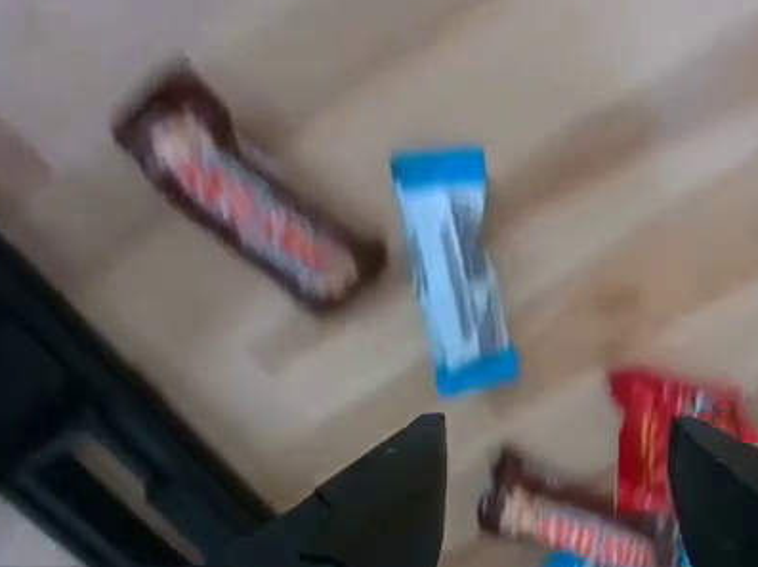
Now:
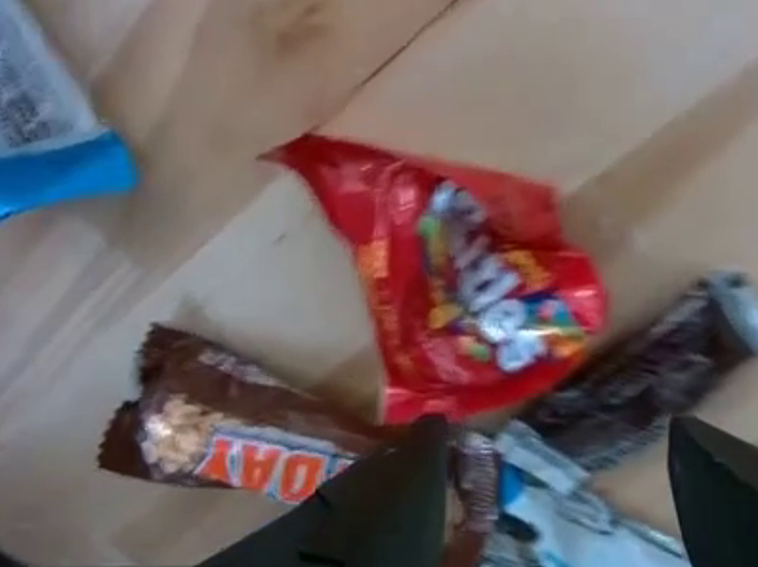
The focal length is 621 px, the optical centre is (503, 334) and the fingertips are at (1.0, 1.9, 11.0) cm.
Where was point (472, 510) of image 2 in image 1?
out of view
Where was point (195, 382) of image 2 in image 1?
[525, 479]
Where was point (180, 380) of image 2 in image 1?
[517, 477]
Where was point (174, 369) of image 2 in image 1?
[511, 471]
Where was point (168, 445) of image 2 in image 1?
[515, 515]
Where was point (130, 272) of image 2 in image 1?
[490, 415]
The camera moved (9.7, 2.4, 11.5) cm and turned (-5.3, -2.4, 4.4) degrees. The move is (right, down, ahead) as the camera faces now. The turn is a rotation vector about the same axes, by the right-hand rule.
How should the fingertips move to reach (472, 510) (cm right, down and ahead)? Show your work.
Match in image 1: out of view, so can't triangulate
Estimated depth ≈ 15.9 cm
Right of the camera = (x - centre x) · depth / focal length = (472 - 503) · 15.9 / 621 = -0.8 cm
Down from the camera = (y - centre y) · depth / focal length = (510 - 334) · 15.9 / 621 = 4.5 cm
From the fingertips = (right, down, depth) - fingertips = (-0.8, 4.5, 15.9) - (1.0, 1.9, 11.0) = (-1.8, 2.6, 4.9) cm
Between the fingers? no
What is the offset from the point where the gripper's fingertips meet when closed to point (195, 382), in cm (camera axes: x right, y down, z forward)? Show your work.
Match in image 1: (525, 479)
Lens distortion: small
Corrected for the turn = (525, 479) rotated by (5.3, 2.4, -4.4) degrees = (559, 417)
Disparity in x = 559 - 195 = 364 px
Pixels from centre = 559 - 503 = 56 px
Depth = (focal length · move right - pixels from centre · move ahead) / disparity = (621 · 9.7 - 56 · 11.5) / 364 = (6023.7 - 644) / 364 = 5379.7 / 364 = 14.8 cm
Right of the camera = (x - centre x) · depth / focal length = (195 - 503) · 14.8 / 621 = -7.3 cm
Down from the camera = (y - centre y) · depth / focal length = (382 - 334) · 14.8 / 621 = 1.1 cm
From the fingertips = (right, down, depth) - fingertips = (-7.3, 1.1, 14.8) - (1.0, 1.9, 11.0) = (-8.3, -0.8, 3.8) cm
Between the fingers? no
